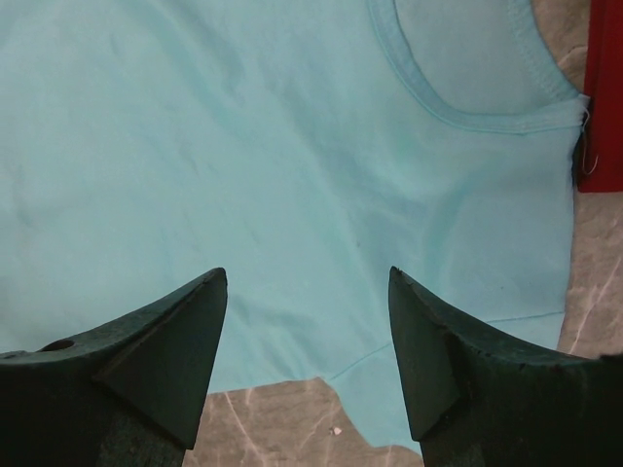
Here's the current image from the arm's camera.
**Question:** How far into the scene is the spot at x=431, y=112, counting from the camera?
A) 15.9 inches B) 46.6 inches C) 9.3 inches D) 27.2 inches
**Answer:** C

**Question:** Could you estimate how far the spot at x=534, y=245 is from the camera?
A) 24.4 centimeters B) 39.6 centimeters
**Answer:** A

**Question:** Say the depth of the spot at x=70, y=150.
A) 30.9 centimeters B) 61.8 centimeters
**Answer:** A

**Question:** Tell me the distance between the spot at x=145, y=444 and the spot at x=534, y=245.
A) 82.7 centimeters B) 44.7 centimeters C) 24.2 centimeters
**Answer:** C

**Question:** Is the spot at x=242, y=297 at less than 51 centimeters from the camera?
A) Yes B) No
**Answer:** A

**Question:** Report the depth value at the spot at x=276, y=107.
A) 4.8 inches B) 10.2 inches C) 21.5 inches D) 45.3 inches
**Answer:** B

